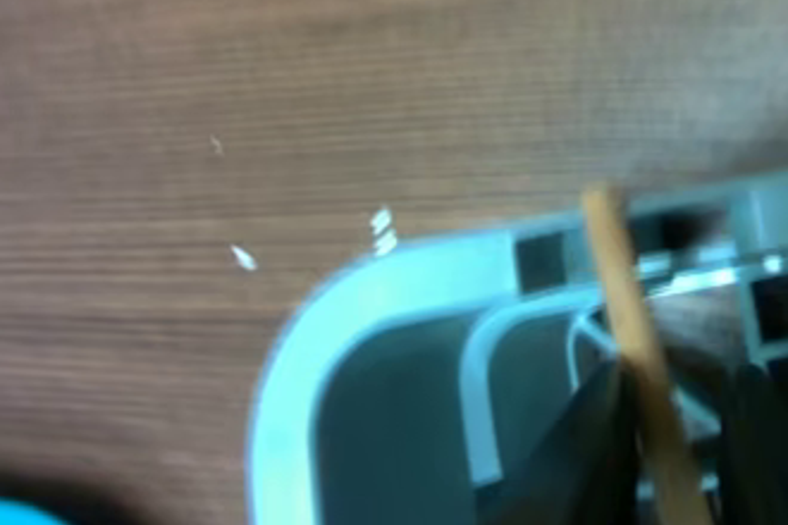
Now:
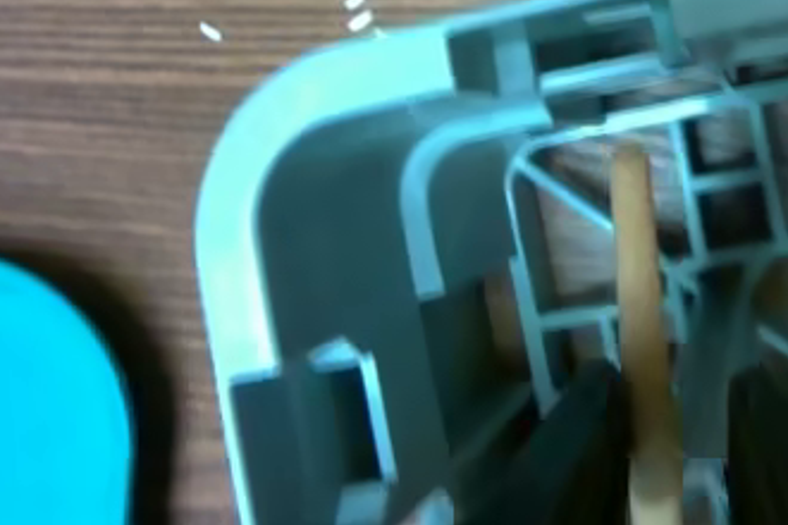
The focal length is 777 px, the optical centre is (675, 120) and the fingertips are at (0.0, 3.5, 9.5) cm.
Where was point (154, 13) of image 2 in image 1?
[193, 235]
